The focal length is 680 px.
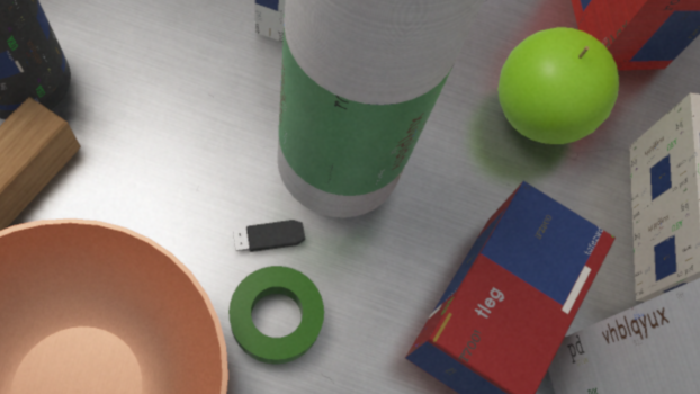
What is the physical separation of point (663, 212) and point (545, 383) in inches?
5.38

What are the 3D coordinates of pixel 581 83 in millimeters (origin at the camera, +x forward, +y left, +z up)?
(446, -149, 73)

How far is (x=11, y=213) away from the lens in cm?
43.1

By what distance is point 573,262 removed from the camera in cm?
39.9

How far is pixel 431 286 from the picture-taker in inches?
17.97

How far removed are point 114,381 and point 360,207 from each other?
0.619 feet

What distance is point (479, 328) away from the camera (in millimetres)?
377

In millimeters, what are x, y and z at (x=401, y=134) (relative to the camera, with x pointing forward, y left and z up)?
(364, -27, 33)

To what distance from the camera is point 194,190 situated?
1.513ft

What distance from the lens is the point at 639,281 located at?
0.468 m

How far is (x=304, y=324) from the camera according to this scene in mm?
417

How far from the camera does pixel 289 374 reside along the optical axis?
42.3 cm

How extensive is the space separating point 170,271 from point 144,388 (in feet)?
0.246

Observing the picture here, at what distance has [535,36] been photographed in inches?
18.47

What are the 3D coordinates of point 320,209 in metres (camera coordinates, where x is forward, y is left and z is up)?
(0.459, 0.020, -0.009)
